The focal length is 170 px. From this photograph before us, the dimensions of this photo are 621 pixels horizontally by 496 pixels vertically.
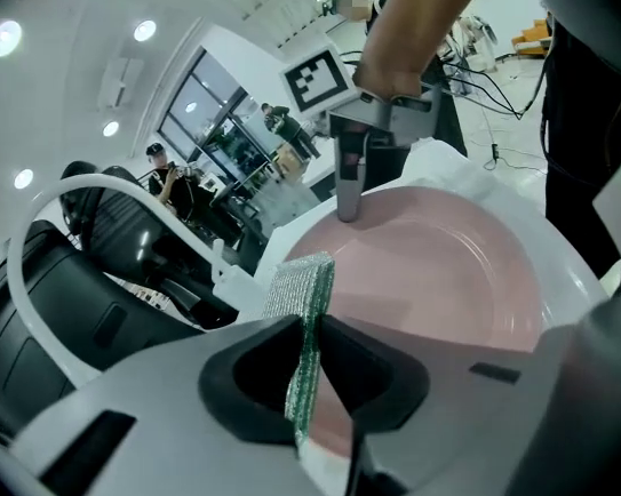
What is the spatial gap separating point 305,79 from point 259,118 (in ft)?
16.019

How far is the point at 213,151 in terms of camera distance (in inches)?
170.70

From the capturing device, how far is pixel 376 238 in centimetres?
19.5

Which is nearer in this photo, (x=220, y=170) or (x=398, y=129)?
(x=398, y=129)

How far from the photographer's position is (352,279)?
0.195 meters

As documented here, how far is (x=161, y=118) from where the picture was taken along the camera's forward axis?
11.234 ft

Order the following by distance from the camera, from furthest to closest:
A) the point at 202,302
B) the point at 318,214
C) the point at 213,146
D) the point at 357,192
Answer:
the point at 213,146
the point at 202,302
the point at 318,214
the point at 357,192

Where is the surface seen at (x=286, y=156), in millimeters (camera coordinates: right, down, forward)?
(-553, -2122, 3621)

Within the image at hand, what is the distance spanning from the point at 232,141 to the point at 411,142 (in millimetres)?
5397

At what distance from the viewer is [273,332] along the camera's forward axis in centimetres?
7.9

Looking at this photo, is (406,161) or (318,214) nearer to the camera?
(406,161)

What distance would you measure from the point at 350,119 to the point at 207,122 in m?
5.785

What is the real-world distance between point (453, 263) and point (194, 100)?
610.5 centimetres

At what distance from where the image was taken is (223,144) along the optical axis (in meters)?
4.170

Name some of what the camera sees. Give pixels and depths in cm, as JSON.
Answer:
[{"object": "green scrubber", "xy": [301, 288], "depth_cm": 11.6}, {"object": "plate", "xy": [435, 276], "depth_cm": 14.4}]

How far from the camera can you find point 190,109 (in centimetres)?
340.0

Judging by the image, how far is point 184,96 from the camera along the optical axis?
10.191 ft

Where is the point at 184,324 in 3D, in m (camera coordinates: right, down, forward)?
(-0.394, 0.249, 0.455)
